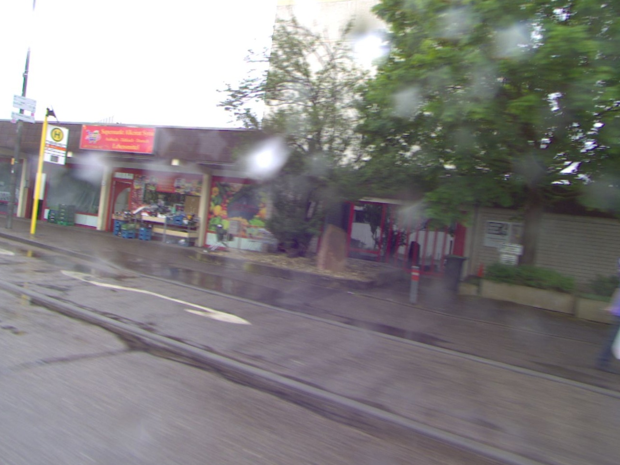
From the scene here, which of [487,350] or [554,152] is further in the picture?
[554,152]

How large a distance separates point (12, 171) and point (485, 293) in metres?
21.9

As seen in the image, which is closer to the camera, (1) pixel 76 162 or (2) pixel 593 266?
(2) pixel 593 266

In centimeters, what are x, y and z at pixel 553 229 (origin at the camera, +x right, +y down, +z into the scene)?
(909, -11, 1835)

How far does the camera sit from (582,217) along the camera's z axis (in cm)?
1800

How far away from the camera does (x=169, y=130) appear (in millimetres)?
16096

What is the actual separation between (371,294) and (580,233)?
10.8 meters

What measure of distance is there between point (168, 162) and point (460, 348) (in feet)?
43.9

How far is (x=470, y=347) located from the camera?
25.5ft

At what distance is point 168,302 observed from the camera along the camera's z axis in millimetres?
8072

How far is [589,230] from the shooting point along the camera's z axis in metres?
17.9

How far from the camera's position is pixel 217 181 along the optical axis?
17.9 metres

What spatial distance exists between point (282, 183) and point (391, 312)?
707 cm

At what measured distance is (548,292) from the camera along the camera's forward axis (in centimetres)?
1297

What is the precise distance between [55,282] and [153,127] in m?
9.16

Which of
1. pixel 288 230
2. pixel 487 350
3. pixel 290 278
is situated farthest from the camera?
pixel 288 230

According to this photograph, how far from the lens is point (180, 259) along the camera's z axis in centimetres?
1365

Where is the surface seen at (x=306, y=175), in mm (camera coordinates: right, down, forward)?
(-116, -1459, 12523)

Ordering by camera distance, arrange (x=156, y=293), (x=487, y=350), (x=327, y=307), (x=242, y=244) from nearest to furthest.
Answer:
(x=487, y=350) → (x=156, y=293) → (x=327, y=307) → (x=242, y=244)

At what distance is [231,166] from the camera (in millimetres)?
15519

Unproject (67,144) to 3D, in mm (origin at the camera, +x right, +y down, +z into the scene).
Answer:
(-8254, -2881, 15522)

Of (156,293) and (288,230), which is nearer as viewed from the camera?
(156,293)

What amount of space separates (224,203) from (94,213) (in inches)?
264
